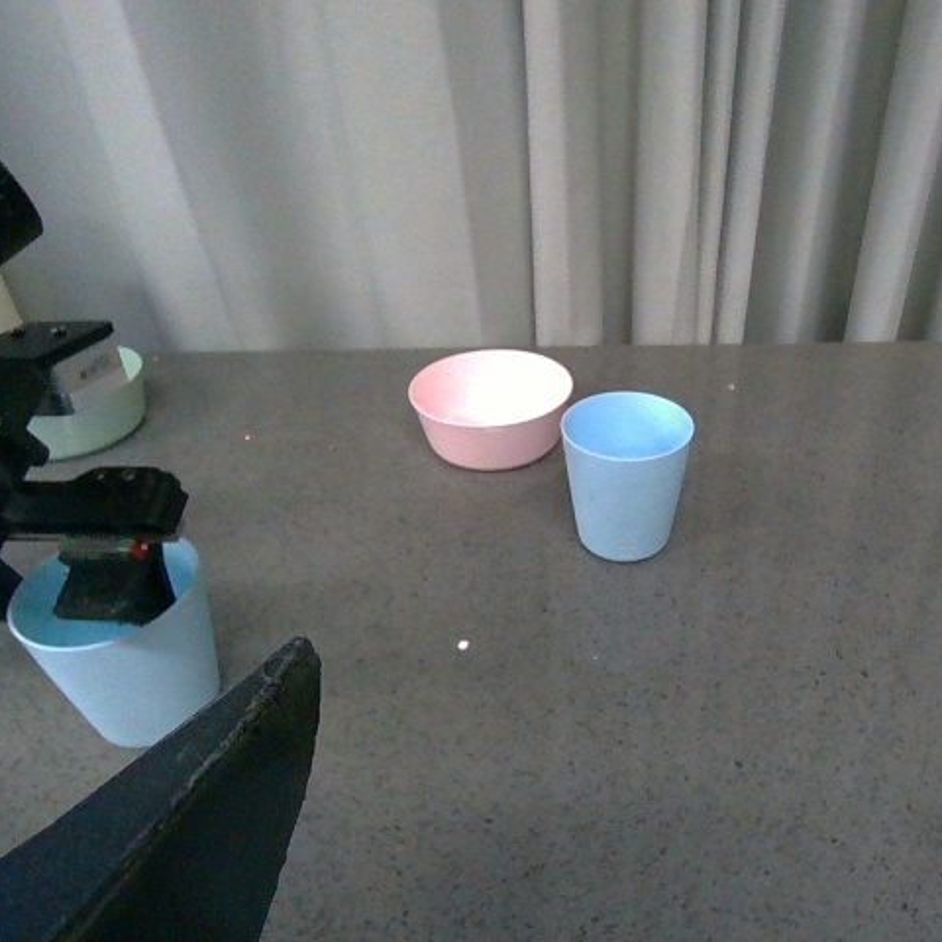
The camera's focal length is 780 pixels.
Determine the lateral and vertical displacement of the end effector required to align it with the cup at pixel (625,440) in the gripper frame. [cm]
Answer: right by 2.2 and down by 15.8
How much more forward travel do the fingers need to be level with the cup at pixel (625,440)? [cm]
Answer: 36.8
